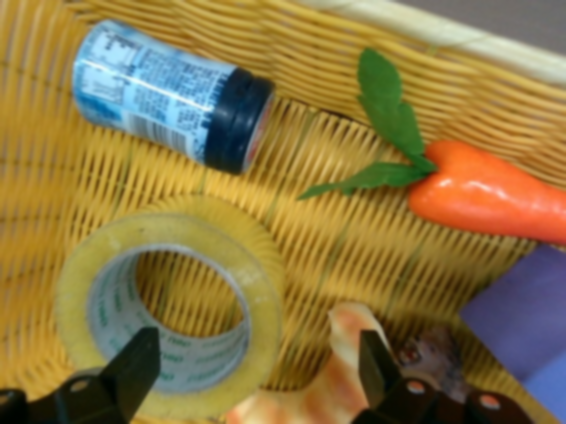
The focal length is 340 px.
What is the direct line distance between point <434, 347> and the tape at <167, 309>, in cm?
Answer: Roughly 16.2cm
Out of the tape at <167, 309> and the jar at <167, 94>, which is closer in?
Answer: The jar
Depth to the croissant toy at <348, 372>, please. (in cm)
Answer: Roughly 18.6cm
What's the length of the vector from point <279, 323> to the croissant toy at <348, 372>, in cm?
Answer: Roughly 5.5cm
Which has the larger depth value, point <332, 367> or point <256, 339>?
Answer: Point <332, 367>
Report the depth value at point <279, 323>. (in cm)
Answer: Roughly 16.4cm
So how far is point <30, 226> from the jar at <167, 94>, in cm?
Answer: Roughly 12.3cm
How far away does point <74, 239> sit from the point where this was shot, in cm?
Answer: Roughly 21.1cm
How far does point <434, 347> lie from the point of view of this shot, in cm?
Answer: Roughly 18.5cm
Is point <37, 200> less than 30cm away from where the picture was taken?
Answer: Yes
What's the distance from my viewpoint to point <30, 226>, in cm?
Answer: Roughly 19.2cm
